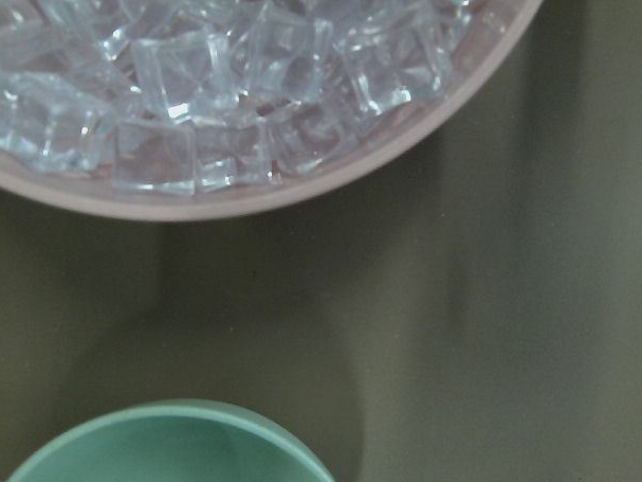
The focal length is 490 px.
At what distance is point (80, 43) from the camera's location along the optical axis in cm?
15.7

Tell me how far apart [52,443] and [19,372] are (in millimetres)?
67

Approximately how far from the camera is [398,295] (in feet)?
0.709

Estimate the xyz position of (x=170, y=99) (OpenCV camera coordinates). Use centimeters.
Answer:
(-4.6, -4.3, 14.8)

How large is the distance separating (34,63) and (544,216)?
204mm

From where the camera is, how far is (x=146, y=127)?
143 millimetres

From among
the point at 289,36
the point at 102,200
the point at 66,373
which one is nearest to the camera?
the point at 102,200

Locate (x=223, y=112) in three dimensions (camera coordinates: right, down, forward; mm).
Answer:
(-30, -39, 149)

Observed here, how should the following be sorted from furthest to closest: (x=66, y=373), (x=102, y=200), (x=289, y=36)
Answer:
1. (x=66, y=373)
2. (x=289, y=36)
3. (x=102, y=200)

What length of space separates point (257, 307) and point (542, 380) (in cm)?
13.0

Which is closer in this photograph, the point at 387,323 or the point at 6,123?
the point at 6,123

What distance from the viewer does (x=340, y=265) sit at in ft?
0.707

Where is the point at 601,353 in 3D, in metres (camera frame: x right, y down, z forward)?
(0.125, 0.050, 0.219)

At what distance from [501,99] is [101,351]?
0.680 feet

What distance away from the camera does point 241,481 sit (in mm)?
212

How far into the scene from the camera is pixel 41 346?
21.1cm

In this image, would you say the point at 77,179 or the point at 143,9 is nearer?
the point at 77,179

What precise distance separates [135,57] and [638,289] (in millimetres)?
224

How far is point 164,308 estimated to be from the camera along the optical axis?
0.213 meters

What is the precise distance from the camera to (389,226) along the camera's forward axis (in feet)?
0.708

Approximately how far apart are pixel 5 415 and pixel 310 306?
0.141 m

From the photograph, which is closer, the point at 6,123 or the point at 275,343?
the point at 6,123

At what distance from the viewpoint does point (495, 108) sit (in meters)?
0.216
